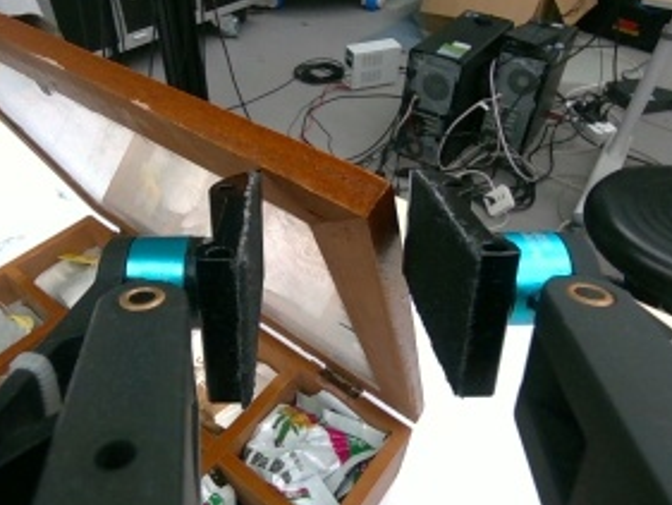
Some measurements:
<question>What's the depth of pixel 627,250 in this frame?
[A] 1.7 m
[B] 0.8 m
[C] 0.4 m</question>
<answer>[B] 0.8 m</answer>
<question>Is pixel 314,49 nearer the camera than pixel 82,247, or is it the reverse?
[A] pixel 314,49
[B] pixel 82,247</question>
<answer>[B] pixel 82,247</answer>
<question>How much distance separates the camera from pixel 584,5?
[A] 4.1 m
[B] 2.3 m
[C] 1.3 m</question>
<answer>[B] 2.3 m</answer>
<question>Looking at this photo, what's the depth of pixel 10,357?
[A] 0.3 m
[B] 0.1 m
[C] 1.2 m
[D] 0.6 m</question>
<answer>[A] 0.3 m</answer>
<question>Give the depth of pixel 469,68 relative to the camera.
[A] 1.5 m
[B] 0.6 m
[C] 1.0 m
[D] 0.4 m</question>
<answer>[A] 1.5 m</answer>
